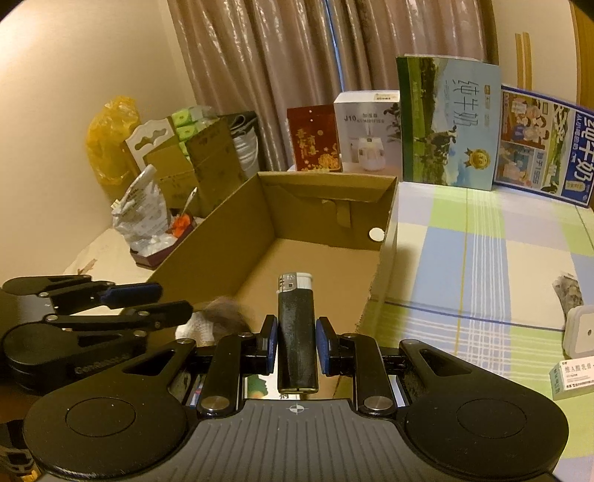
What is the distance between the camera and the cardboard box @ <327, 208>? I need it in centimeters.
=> Around 39.8 cm
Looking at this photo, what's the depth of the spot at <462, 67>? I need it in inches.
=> Around 13.3 in
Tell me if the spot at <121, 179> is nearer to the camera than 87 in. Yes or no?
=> Yes
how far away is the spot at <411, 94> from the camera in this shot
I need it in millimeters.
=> Around 420 mm
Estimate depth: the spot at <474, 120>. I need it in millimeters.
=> Around 399 mm
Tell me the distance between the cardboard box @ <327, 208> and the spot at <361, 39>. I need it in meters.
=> Around 1.213 m
